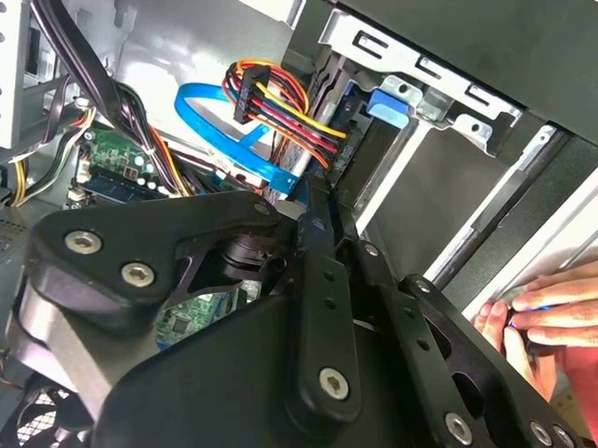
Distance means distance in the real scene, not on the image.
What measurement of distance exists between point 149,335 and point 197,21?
269 millimetres

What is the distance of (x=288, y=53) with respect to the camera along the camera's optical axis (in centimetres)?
13.0

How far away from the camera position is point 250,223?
10.3 cm

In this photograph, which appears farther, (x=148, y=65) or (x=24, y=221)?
(x=24, y=221)

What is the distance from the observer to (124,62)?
287 millimetres

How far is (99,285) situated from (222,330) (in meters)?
0.024

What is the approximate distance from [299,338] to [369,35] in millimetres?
106

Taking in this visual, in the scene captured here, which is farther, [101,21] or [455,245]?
[101,21]

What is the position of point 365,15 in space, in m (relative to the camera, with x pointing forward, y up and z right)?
(0.121, 0.068, 0.023)

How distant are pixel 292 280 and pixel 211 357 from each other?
0.102ft

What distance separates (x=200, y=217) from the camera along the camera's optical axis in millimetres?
94

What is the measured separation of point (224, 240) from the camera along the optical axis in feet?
0.338

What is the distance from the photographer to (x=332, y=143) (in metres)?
0.159

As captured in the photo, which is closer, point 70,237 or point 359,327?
point 70,237

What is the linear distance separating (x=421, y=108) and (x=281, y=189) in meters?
0.068

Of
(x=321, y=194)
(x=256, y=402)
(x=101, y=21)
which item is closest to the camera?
(x=256, y=402)

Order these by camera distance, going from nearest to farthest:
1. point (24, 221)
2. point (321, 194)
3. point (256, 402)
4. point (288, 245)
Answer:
point (256, 402) → point (288, 245) → point (321, 194) → point (24, 221)

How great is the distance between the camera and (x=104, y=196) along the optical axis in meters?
0.297

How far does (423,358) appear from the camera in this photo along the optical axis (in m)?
0.079

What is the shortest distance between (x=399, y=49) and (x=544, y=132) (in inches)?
2.71

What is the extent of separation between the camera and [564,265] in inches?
15.50

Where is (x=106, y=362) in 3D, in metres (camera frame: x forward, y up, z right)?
(0.063, -0.024, -0.033)

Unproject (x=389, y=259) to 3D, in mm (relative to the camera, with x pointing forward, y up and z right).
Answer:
(270, -27, 67)
